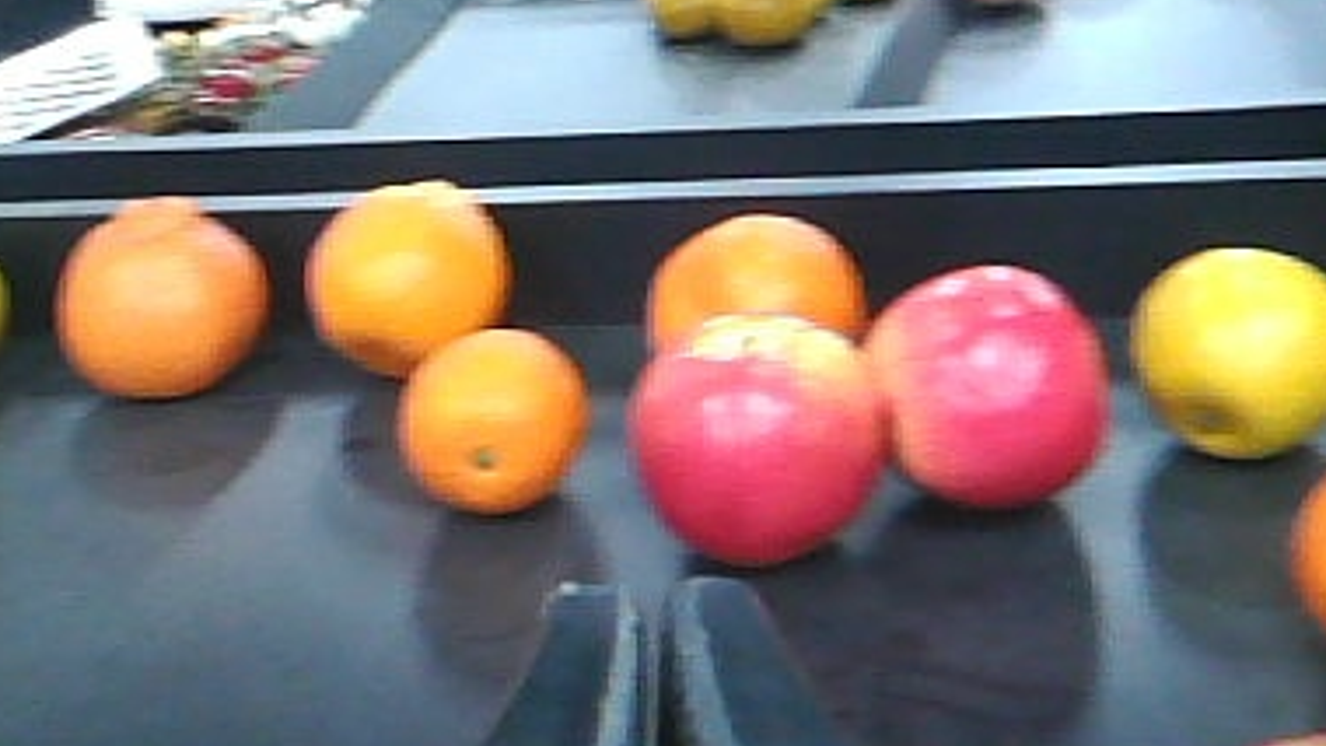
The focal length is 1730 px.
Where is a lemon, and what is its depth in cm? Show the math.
Pixel: (1250, 344)
Opposite edges: (1201, 254), (1295, 442)
Size in pixels = √((1295 - 1201)² + (442 - 254)²) = 210 px
Real size ≈ 8.2 cm
Distance = focal length · real size / size in pixels = 1730 · 8.2 / 210 = 67.6 cm
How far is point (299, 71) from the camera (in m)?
1.37
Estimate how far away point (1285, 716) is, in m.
0.56
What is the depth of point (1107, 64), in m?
1.24
